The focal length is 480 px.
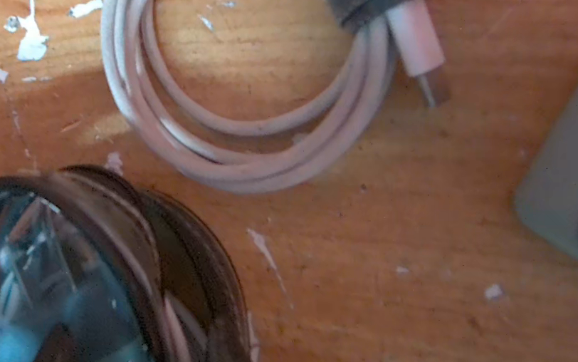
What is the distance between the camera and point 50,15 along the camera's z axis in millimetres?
125

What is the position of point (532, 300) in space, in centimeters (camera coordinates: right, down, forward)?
(4.6, 2.0, 12.3)

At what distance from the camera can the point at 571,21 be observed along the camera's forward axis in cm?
11.6

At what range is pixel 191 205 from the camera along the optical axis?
12.7 centimetres

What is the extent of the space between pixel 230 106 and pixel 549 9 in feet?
0.229

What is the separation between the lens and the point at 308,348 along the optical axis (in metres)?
0.128

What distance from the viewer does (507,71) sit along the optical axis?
0.118 m

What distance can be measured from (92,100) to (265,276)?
0.063 m

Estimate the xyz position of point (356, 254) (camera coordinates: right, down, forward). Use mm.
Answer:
(14, 15, 125)

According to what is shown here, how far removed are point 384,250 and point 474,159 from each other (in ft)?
0.088

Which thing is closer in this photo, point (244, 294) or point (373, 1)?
point (373, 1)

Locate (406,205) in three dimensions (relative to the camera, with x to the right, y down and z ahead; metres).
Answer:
(0.024, 0.004, 0.123)

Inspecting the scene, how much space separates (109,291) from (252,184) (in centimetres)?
4.8

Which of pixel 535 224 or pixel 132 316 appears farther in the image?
pixel 535 224

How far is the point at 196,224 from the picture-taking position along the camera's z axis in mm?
123

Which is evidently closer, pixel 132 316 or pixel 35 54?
pixel 132 316

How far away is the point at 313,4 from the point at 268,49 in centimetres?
1.5

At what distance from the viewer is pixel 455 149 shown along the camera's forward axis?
0.395ft

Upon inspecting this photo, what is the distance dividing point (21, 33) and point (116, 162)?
0.160 feet

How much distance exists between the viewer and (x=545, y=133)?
4.69 inches

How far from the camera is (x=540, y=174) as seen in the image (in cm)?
11.4
